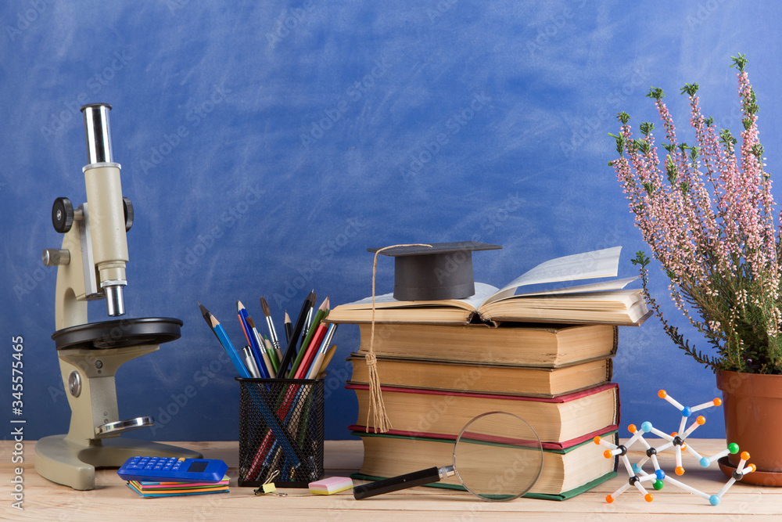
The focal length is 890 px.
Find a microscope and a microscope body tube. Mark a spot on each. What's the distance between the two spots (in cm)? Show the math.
Microscope: at (104, 338), depth ~ 81.1 cm
Microscope body tube: at (105, 207), depth ~ 82.3 cm
Difference in the image plane ~ 12.0 cm
Depth difference = 82.3 - 81.1 = 1.2 cm
Straight-line distance = sqrt(difference in the image plane**2 + depth difference**2) = sqrt(12.0**2 + 1.2**2) = 12.1 cm
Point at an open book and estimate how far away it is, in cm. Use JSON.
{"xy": [520, 300], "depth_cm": 76.7}
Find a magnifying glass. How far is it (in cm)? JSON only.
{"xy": [481, 462], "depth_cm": 76.8}
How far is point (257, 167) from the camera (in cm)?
103.1
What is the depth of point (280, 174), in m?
1.030
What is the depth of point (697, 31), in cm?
99.4
